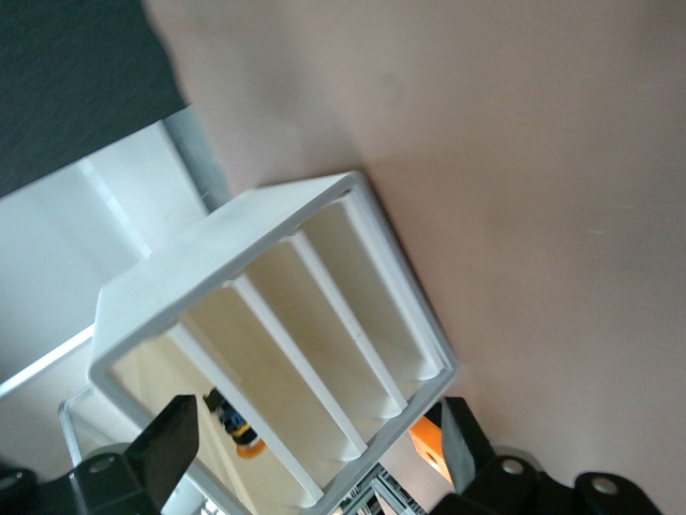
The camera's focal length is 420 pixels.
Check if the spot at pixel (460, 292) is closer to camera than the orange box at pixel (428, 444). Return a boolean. True
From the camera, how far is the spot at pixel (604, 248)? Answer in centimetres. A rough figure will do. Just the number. 25
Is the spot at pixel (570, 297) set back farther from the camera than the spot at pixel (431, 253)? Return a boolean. False
